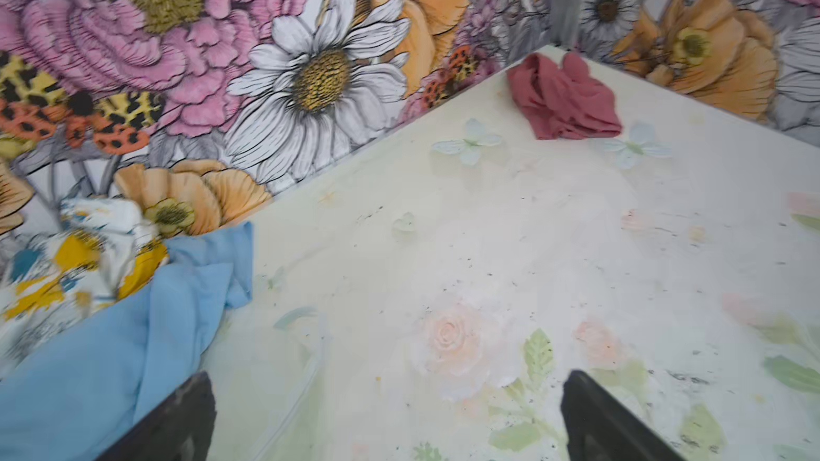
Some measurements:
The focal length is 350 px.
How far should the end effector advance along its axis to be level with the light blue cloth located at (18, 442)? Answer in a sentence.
Measured along the approach axis, the fingertips are short of the light blue cloth located at (18, 442) by 12.3 centimeters.

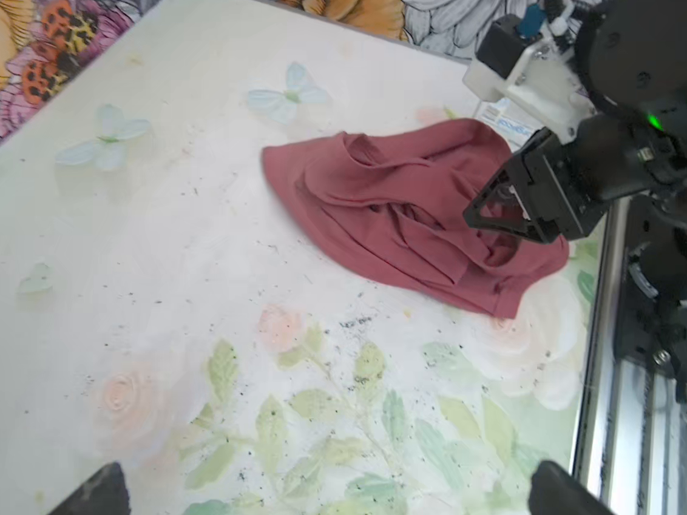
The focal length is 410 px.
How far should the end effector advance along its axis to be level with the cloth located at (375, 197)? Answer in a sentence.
Measured along the approach axis, the fingertips are short of the cloth located at (375, 197) by 35.2 centimeters.

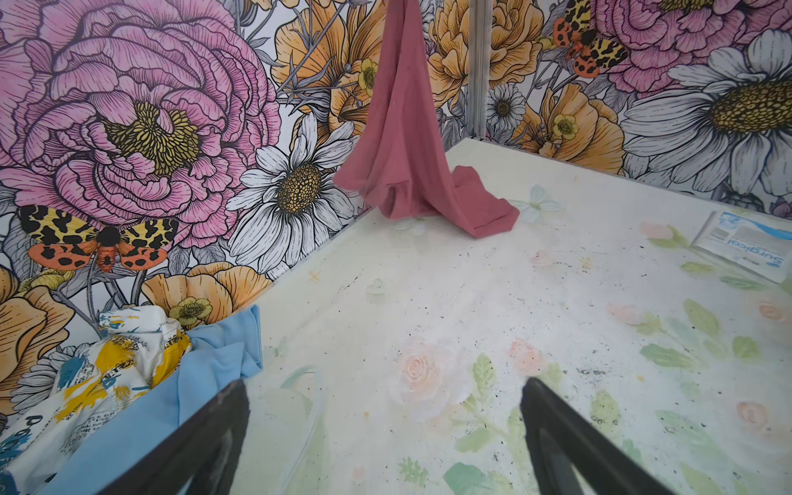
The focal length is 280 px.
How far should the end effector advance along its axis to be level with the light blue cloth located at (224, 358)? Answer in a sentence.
Measured along the approach axis, the fingertips are short of the light blue cloth located at (224, 358) by 24.4 centimeters.

